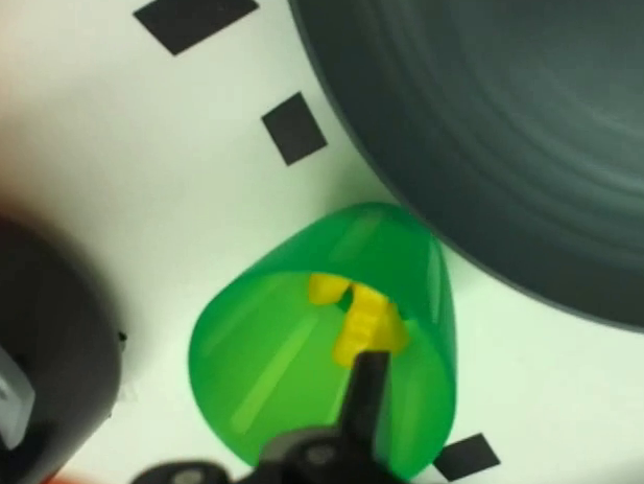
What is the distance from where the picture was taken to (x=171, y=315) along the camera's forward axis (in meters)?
0.325

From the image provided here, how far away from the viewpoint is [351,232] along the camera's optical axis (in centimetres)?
23.0

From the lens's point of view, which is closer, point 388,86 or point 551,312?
point 388,86

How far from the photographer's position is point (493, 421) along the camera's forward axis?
0.994 ft

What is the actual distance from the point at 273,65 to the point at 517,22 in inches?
3.28

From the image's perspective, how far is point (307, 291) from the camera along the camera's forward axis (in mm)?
278

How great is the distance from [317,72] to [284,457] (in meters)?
0.135

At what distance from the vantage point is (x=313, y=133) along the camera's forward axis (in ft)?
0.896

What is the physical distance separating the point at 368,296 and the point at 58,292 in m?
0.115

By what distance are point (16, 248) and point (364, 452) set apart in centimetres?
21.8

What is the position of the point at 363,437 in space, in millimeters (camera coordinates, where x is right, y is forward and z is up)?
(7, 124, -32)

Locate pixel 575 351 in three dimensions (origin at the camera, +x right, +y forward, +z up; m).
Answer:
(0.096, 0.279, -0.042)

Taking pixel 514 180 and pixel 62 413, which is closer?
pixel 514 180

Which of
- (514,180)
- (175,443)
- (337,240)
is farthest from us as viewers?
(175,443)

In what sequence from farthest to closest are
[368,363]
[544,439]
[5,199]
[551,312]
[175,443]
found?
[175,443], [5,199], [544,439], [551,312], [368,363]

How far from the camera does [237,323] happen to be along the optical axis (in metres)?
0.243

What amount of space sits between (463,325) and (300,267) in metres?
0.105

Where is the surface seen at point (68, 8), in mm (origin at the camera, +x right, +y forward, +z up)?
(-84, 280, 78)

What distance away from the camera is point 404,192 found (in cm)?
23.3

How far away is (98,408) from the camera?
1.017 feet

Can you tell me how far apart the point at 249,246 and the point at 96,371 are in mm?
74

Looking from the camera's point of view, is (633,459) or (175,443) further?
(175,443)

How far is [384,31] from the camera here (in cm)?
23.6
